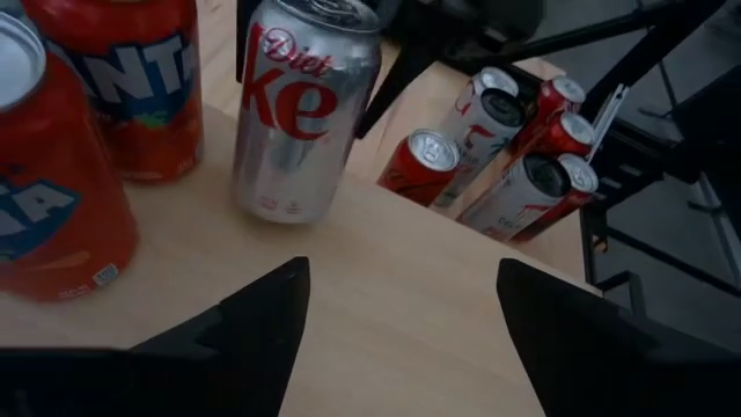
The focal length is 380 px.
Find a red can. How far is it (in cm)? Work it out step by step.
Pixel: (418, 174)
Edge pixels: (395, 150), (449, 182)
Size in the image = sqrt((449 - 395)^2 + (182 - 150)^2) = 63 px
Physical size ≈ 6.2 cm
Depth = focal length * physical size / size in the image = 380 * 6.2 / 63 = 37.4 cm
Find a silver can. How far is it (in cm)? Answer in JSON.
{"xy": [313, 58], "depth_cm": 15.3}
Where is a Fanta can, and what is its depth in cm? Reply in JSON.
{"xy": [67, 226], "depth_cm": 14.5}
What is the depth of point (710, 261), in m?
2.095
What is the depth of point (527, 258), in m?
0.306
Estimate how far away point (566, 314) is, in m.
0.074
